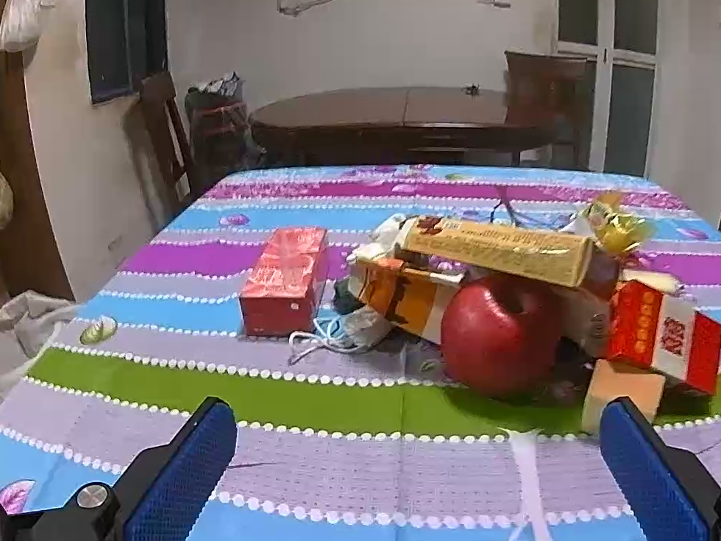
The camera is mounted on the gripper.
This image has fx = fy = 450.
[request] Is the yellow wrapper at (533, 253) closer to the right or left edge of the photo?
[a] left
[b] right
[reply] b
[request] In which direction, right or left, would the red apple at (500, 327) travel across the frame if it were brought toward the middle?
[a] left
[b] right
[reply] a
